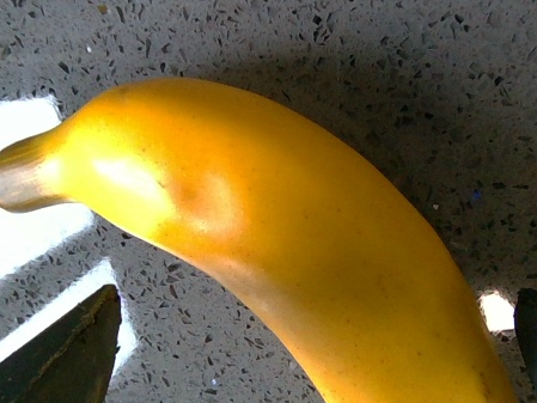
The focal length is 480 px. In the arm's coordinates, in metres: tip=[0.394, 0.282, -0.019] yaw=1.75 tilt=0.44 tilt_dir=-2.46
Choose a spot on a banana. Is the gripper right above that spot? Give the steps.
Banana: at (205, 170)
Going straight down, the gripper lands at: (316, 301)
Error right in the picture ≈ -0.019 m
Error up in the picture ≈ 0.028 m
Picture right, in the arm's axes = (cos(yaw), sin(yaw)) = (cos(1.75), sin(1.75)) = (-0.178, 0.984)
Picture up, in the arm's axes = (-sin(yaw), cos(yaw)) = (-0.984, -0.178)
Move = error right × picture right + error up × picture up = -0.019 × (-0.178, 0.984) + 0.028 × (-0.984, -0.178) = (-0.024, -0.024) m
New position = tip + move = (0.394, 0.282) + (-0.024, -0.024) = (0.370, 0.258) m
Length of the move = √((-0.024)² + (-0.024)²) = 0.034 m
Lined up (within 0.02 m)? 0.034 ≥ 0.02, so no
